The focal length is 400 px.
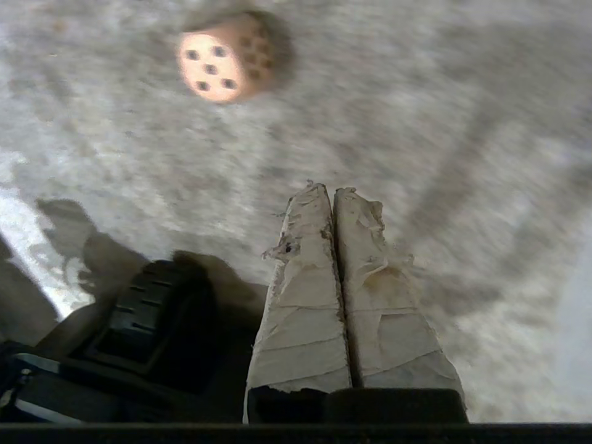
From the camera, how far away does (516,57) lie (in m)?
0.26

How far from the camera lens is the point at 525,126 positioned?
28.0cm

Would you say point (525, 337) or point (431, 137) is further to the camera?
point (525, 337)

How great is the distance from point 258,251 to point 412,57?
266 mm

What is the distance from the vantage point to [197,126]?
373 millimetres

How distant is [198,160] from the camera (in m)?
0.40

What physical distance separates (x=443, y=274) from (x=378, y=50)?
0.726ft

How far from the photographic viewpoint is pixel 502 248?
0.35m

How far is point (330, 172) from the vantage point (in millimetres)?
357

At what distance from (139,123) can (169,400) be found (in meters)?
0.27

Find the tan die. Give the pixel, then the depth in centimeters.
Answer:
(221, 58), 26.7 centimeters

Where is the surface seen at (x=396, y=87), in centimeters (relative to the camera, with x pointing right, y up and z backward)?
(7.3, 9.8, -29.2)

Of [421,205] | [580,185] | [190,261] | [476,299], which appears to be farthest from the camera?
[190,261]

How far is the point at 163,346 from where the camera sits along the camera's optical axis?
1.385ft

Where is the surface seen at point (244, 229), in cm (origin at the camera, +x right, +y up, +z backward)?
(-5.8, -0.9, -44.2)

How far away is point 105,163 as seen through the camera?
17.51 inches

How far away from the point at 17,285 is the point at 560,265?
84.7 cm

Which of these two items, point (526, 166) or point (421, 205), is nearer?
point (526, 166)
